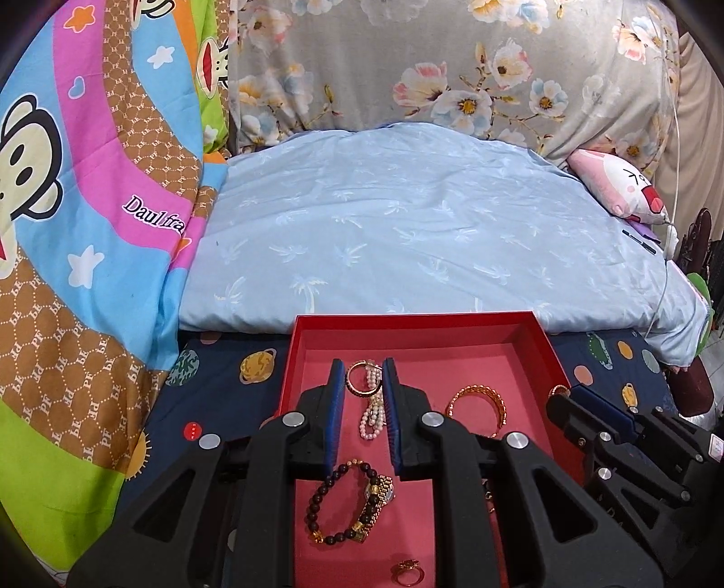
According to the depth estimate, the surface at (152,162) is 329 millimetres from the camera.
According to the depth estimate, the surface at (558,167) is 790 millimetres from the camera.
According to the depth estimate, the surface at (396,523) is 152 millimetres from the camera.
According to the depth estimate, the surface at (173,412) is 211 millimetres from the camera.
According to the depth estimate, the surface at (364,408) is 229 millimetres from the camera.
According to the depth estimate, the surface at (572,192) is 674 millimetres from the camera.
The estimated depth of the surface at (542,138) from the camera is 767 millimetres.
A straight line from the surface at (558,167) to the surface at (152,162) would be 1225 millimetres long.
